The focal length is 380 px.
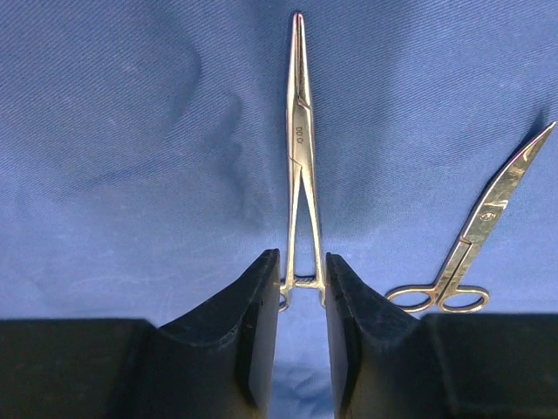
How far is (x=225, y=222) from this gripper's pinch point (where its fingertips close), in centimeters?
3.3

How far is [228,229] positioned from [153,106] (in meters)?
0.06

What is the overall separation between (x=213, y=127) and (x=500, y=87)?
0.269 ft

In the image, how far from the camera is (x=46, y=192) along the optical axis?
148 millimetres

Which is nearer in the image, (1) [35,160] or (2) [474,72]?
(2) [474,72]

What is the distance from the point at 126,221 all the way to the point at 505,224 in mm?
151

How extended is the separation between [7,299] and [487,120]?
0.26 metres

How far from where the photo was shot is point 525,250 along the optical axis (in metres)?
0.15

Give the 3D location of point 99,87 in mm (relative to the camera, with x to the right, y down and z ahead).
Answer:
(-50, -34, 109)

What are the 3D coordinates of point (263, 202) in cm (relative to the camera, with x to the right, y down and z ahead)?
(-0.5, -0.3, 14.2)

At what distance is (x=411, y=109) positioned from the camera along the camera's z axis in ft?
0.34

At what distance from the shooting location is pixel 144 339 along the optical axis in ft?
0.12

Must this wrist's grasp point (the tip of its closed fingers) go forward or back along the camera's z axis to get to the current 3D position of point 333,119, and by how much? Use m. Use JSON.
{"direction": "back", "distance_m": 0.039}

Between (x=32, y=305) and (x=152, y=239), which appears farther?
(x=32, y=305)

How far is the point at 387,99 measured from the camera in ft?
0.34

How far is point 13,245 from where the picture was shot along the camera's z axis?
0.589 feet

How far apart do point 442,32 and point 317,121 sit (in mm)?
40

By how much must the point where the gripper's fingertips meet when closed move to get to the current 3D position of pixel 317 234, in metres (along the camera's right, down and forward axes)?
(0.007, -0.009, 0.003)

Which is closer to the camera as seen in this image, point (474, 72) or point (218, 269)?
point (474, 72)

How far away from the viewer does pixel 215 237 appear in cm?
16.3

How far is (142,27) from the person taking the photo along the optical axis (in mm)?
94

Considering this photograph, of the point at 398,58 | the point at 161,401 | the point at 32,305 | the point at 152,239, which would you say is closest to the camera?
the point at 161,401

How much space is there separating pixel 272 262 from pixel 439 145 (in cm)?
6.6

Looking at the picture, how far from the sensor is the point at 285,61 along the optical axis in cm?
9.7

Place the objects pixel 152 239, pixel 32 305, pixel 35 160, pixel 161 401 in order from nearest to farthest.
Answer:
pixel 161 401 < pixel 35 160 < pixel 152 239 < pixel 32 305

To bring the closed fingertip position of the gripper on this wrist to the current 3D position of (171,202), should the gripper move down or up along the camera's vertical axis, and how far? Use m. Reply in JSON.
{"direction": "up", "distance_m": 0.022}

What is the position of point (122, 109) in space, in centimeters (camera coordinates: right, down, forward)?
(-4.6, -2.9, 11.4)
